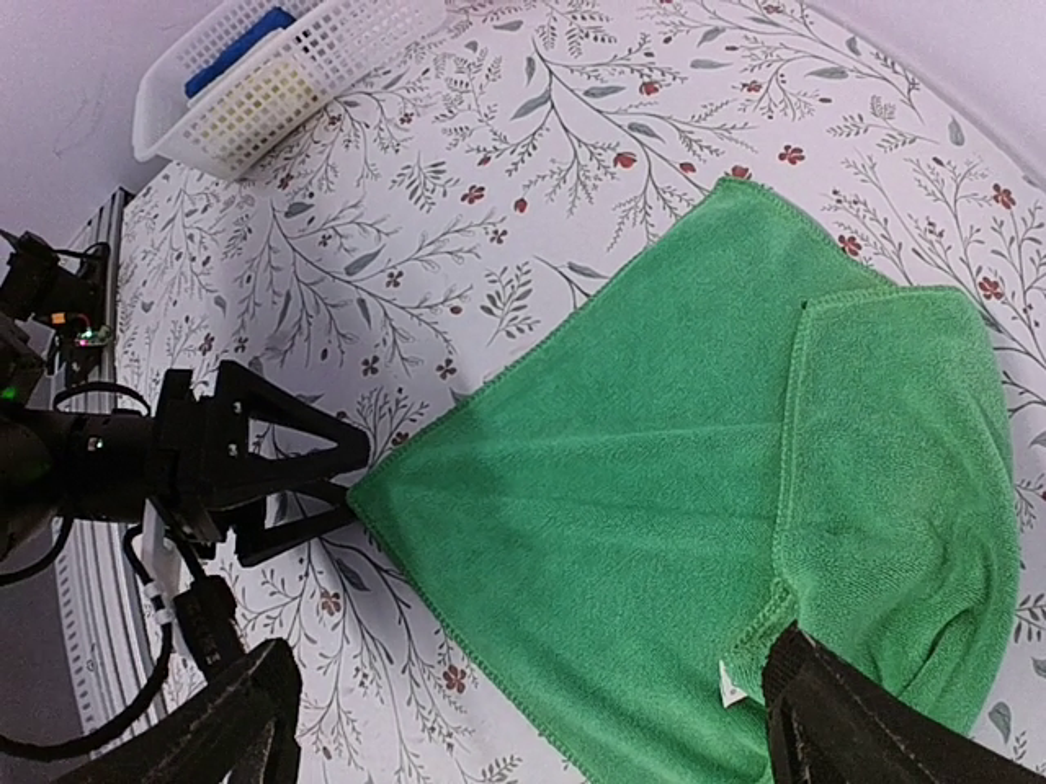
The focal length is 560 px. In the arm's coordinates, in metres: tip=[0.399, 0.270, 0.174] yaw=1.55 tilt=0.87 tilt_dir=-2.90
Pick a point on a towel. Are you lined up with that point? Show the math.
Towel: at (757, 441)
Spot straight below the gripper: (635, 627)
Error right in the picture ≈ 0.065 m
Error up in the picture ≈ 0.082 m
Picture right, in the arm's axes = (cos(yaw), sin(yaw)) = (cos(1.55), sin(1.55)) = (0.021, 1.000)
Picture up, in the arm's axes = (-sin(yaw), cos(yaw)) = (-1.000, 0.021)
Move = error right × picture right + error up × picture up = 0.065 × (0.021, 1.000) + 0.082 × (-1.000, 0.021) = (-0.081, 0.067) m
Goal = tip + move = (0.399, 0.270) + (-0.081, 0.067) = (0.318, 0.337) m
Length of the move = √((-0.081)² + 0.067²) = 0.105 m
Lined up (within 0.02 m)? 0.105 ≥ 0.02, so no
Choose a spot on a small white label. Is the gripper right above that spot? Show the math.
Small white label: at (731, 694)
Spot straight below the gripper: (635, 627)
Error right in the picture ≈ 0.043 m
Error up in the picture ≈ -0.034 m
Picture right, in the arm's axes = (cos(yaw), sin(yaw)) = (cos(1.55), sin(1.55)) = (0.021, 1.000)
Picture up, in the arm's axes = (-sin(yaw), cos(yaw)) = (-1.000, 0.021)
Move = error right × picture right + error up × picture up = 0.043 × (0.021, 1.000) + (-0.034) × (-1.000, 0.021) = (0.035, 0.042) m
Goal = tip + move = (0.399, 0.270) + (0.035, 0.042) = (0.434, 0.312) m
Length of the move = √(0.035² + 0.042²) = 0.055 m
Lined up (within 0.02 m)? 0.055 ≥ 0.02, so no
